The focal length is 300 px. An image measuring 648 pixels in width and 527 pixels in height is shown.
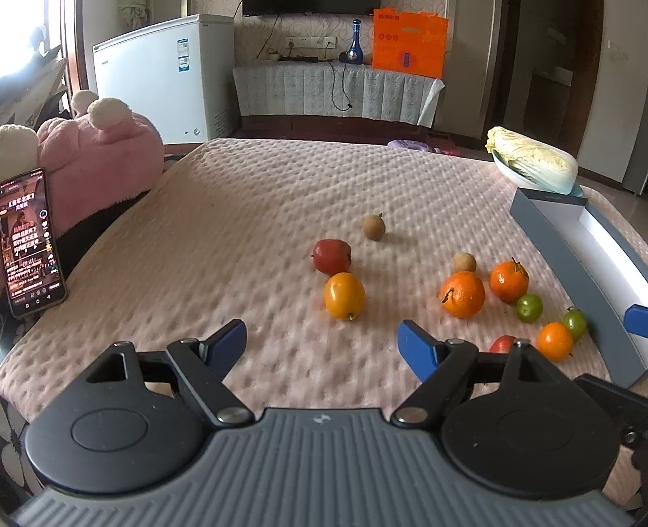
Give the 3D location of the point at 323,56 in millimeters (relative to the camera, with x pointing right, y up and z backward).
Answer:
(1, 1354, -1764)

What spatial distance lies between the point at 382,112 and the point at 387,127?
0.308 feet

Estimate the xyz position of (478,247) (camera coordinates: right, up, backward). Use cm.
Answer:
(17.8, 0.8, -31.5)

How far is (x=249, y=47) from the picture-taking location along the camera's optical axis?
68.67 inches

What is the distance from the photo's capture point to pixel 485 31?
1.429 metres

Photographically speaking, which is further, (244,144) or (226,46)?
(226,46)

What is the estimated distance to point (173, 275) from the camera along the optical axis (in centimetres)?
26.5

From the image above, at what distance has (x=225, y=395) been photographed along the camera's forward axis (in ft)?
0.219

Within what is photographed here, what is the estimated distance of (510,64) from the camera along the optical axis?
7.794 ft

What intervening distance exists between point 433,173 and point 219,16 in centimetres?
176.1

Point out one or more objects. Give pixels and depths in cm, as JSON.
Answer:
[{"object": "yellow fruit", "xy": [345, 294], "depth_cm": 22.5}]

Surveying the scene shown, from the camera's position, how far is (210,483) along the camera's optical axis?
0.039 metres

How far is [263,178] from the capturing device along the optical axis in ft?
1.371

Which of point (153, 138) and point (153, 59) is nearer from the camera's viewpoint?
point (153, 138)

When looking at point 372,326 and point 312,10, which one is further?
point 312,10

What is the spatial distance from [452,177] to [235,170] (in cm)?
35.0

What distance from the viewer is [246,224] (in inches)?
12.99

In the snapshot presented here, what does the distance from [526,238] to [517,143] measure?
0.242 meters
